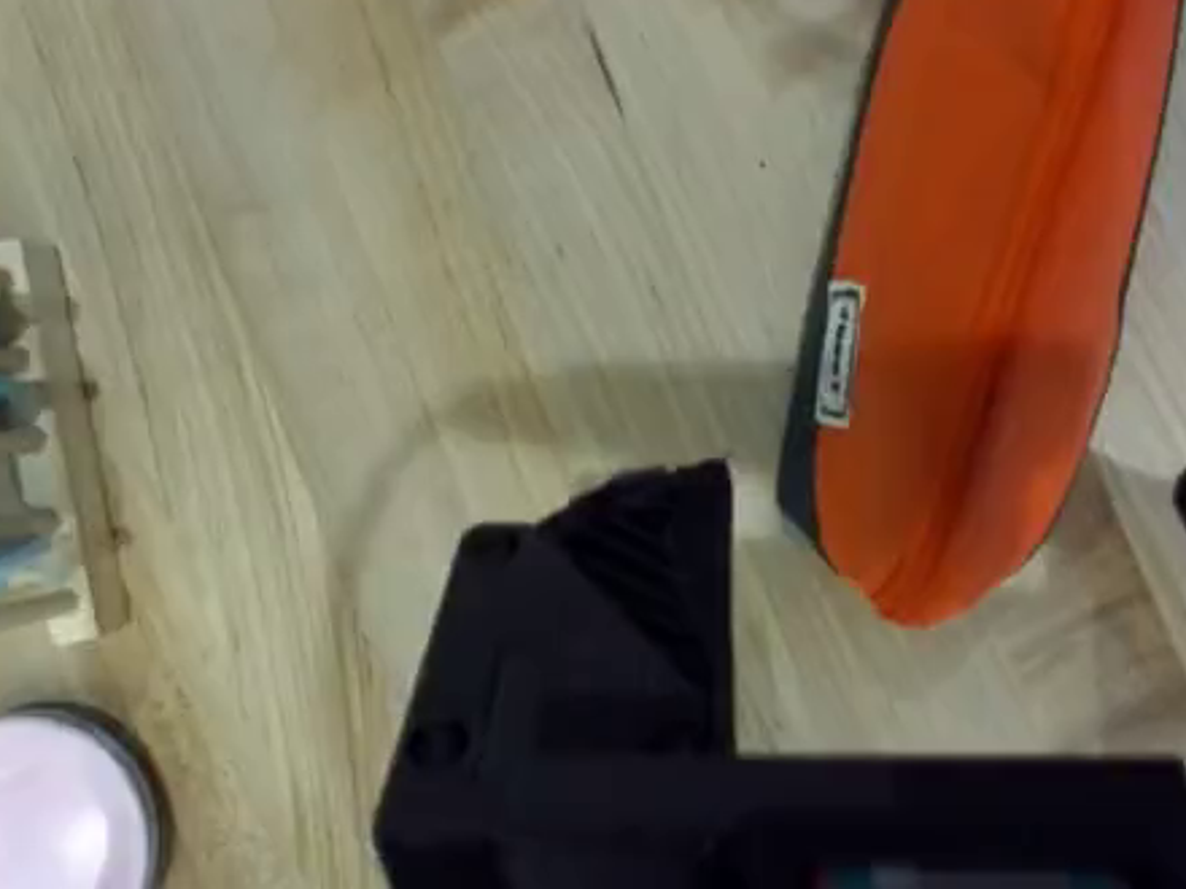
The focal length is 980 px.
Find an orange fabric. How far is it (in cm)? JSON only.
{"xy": [1025, 57], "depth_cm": 20.3}
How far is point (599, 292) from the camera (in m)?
0.303
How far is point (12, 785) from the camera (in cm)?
30.1
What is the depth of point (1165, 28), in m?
0.217
